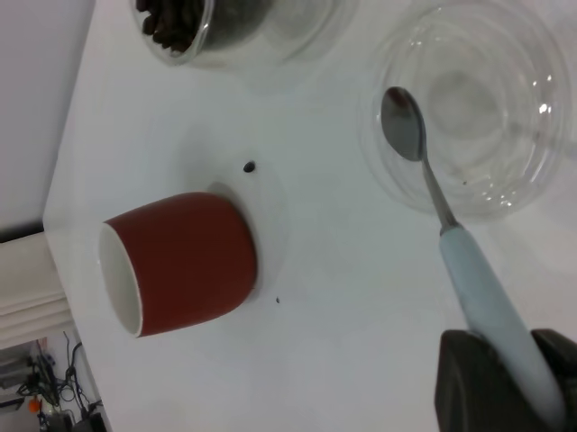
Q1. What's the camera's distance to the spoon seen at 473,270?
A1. approximately 0.135 meters

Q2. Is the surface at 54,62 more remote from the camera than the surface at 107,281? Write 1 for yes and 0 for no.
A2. 1

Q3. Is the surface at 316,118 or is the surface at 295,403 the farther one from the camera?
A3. the surface at 295,403

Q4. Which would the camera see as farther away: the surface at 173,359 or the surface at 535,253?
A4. the surface at 173,359

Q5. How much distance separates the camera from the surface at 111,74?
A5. approximately 0.528 meters

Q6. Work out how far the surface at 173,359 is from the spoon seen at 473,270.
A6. approximately 0.487 meters

